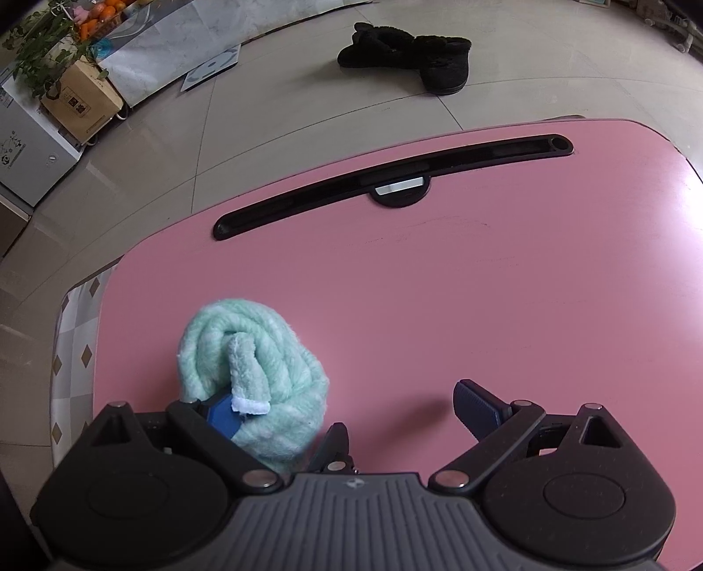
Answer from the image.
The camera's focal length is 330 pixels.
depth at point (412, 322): 7.0 inches
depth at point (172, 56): 35.5 inches
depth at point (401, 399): 6.5 inches
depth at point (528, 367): 6.1 inches
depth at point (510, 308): 6.6 inches
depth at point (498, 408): 3.7 inches
